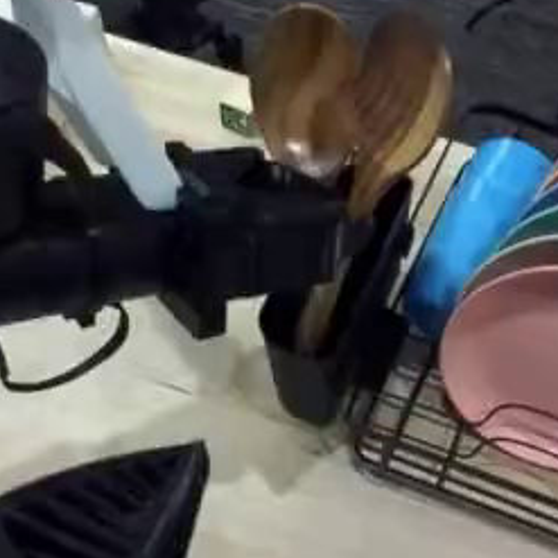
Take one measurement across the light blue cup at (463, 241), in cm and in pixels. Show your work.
True size ~ 16.2 cm
Opposite edges: (413, 323), (524, 142)
Size in pixels = sqrt((524 - 413)**2 + (323 - 142)**2) = 212 px
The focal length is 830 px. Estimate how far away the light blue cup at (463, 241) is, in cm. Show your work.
Depth = focal length * true size / size in pixels = 830 * 16.2 / 212 = 63.4 cm
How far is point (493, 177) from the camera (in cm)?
60.8
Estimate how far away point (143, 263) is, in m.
0.35
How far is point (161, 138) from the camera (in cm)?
70.9
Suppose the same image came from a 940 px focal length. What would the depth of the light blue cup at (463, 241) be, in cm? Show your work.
Depth = focal length * true size / size in pixels = 940 * 16.2 / 212 = 71.8 cm
